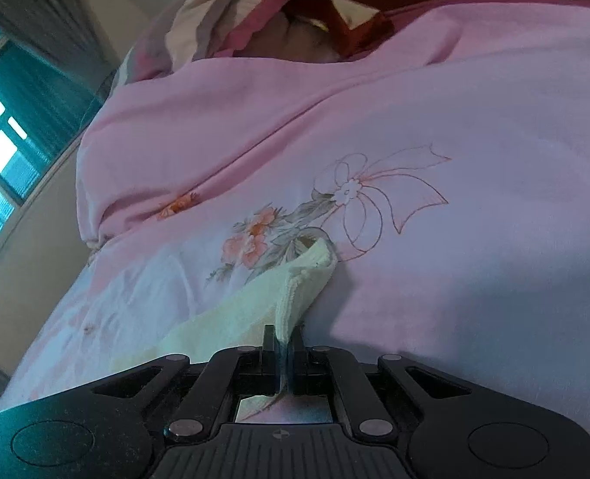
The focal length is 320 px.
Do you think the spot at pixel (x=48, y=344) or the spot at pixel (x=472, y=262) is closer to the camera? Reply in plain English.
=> In this photo, of the spot at pixel (x=48, y=344) and the spot at pixel (x=472, y=262), the one closer to the camera is the spot at pixel (x=472, y=262).
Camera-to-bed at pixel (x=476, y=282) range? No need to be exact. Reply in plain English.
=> The distance from the camera to the bed at pixel (x=476, y=282) is 110 millimeters.
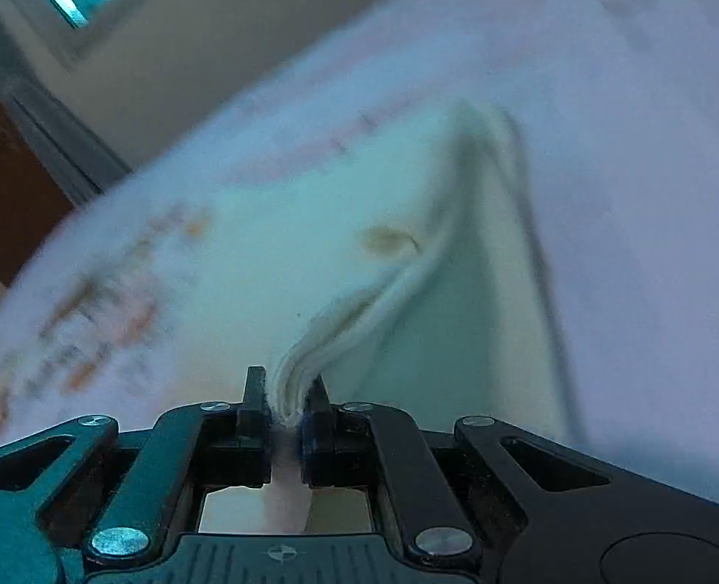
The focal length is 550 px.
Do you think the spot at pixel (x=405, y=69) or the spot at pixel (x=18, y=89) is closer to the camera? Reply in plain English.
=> In this photo, of the spot at pixel (x=405, y=69) and the spot at pixel (x=18, y=89), the one closer to the camera is the spot at pixel (x=405, y=69).
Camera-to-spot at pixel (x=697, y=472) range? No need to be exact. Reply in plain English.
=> The distance from the camera to the spot at pixel (x=697, y=472) is 128 millimeters.
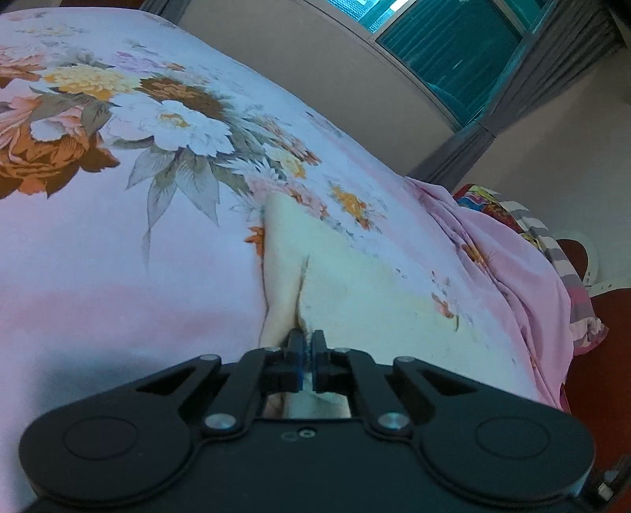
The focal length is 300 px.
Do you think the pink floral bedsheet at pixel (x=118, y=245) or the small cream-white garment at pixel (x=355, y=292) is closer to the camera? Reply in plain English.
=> In this photo, of the pink floral bedsheet at pixel (x=118, y=245) and the small cream-white garment at pixel (x=355, y=292), the one closer to the camera is the pink floral bedsheet.
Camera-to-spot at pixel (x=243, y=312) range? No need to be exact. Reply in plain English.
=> The distance from the camera to the spot at pixel (x=243, y=312) is 151 millimeters.
